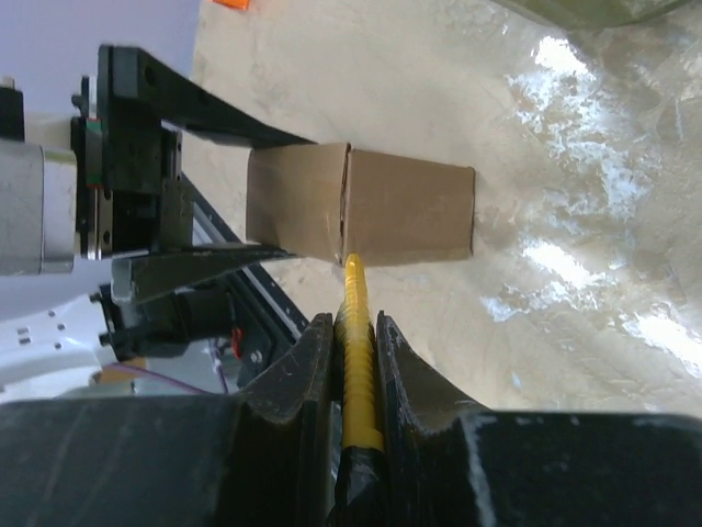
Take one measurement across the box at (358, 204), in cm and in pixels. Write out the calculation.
Real span ≈ 14.7 cm
Edge pixels: (247, 197), (471, 212)
Apparent span = √((471 − 247)² + (212 − 197)²) = 225 px
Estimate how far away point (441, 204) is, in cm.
26.6
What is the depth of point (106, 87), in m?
0.180
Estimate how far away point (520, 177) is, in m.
0.263
